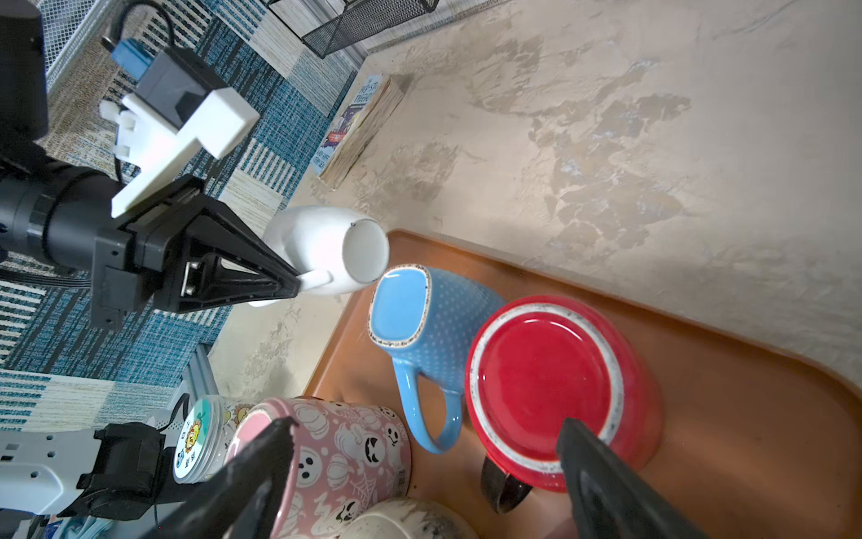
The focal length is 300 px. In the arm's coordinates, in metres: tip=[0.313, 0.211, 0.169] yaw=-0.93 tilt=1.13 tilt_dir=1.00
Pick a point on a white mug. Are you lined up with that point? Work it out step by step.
White mug: pixel (327, 240)
Going straight down, the gripper lands at: (506, 444)
Offset right in the image ≈ -0.112 m
Offset up in the image ≈ 0.134 m
Image right, in the arm's axes = (cos(yaw), sin(yaw)) = (cos(-0.93), sin(-0.93)) = (0.598, -0.802)
Image up, in the arm's axes = (-sin(yaw), cos(yaw)) = (0.802, 0.598)
Move = offset right × image right + offset up × image up = -0.112 × (0.598, -0.802) + 0.134 × (0.802, 0.598) = (0.040, 0.170) m
Goal = tip + move = (0.313, 0.211) + (0.040, 0.170) = (0.353, 0.381) m
Distance to move = √(0.040² + 0.170²) = 0.175 m
Lined up (within 0.02 m)? 0.175 ≥ 0.02, so no
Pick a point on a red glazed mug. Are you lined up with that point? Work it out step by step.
Red glazed mug: pixel (555, 365)
Going straight down, the gripper lands at: (506, 444)
Offset right in the image ≈ 0.029 m
Offset up in the image ≈ 0.030 m
Image right, in the arm's axes = (cos(yaw), sin(yaw)) = (cos(-0.93), sin(-0.93)) = (0.598, -0.802)
Image up, in the arm's axes = (-sin(yaw), cos(yaw)) = (0.802, 0.598)
Move = offset right × image right + offset up × image up = 0.029 × (0.598, -0.802) + 0.030 × (0.802, 0.598) = (0.041, -0.005) m
Goal = tip + move = (0.313, 0.211) + (0.041, -0.005) = (0.354, 0.206) m
Distance to move = √(0.041² + (-0.005)²) = 0.041 m
Lined up (within 0.02 m)? 0.041 ≥ 0.02, so no
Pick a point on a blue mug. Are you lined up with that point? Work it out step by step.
Blue mug: pixel (432, 309)
Going straight down, the gripper lands at: (506, 444)
Offset right in the image ≈ -0.027 m
Offset up in the image ≈ 0.064 m
Image right, in the arm's axes = (cos(yaw), sin(yaw)) = (cos(-0.93), sin(-0.93)) = (0.598, -0.802)
Image up, in the arm's axes = (-sin(yaw), cos(yaw)) = (0.802, 0.598)
Move = offset right × image right + offset up × image up = -0.027 × (0.598, -0.802) + 0.064 × (0.802, 0.598) = (0.035, 0.060) m
Goal = tip + move = (0.313, 0.211) + (0.035, 0.060) = (0.348, 0.271) m
Distance to move = √(0.035² + 0.060²) = 0.069 m
Lined up (within 0.02 m)? 0.069 ≥ 0.02, so no
